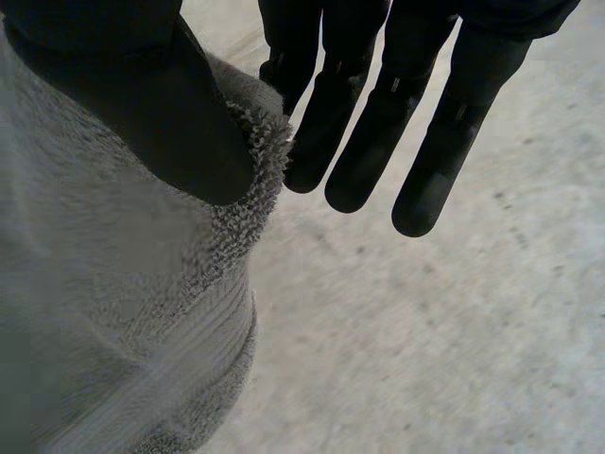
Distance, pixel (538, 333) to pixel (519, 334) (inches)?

0.7 in

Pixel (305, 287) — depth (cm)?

37.6 cm

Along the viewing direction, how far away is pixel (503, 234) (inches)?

15.4 in

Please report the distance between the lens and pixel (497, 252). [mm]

385 mm

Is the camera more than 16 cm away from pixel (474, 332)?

yes

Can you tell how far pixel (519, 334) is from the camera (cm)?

36.0 cm

